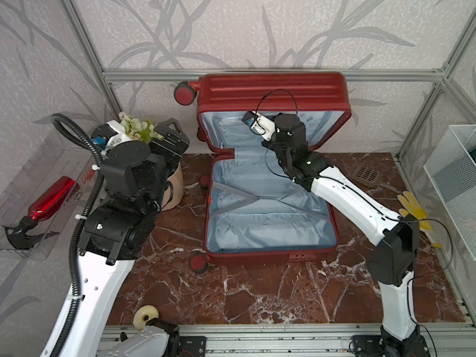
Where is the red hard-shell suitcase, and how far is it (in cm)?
(254, 203), 95.3 cm
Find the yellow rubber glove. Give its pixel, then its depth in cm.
(413, 208), 105.4 cm
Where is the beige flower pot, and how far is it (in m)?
(173, 190), 0.541 m
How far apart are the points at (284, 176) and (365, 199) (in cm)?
18.1
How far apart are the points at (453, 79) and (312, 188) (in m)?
0.745
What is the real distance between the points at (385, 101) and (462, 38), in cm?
29.0
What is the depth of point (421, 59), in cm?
94.5
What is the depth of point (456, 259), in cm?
94.4
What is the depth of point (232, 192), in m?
1.010
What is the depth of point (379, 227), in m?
0.512
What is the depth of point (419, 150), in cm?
115.5
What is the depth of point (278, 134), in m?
0.613
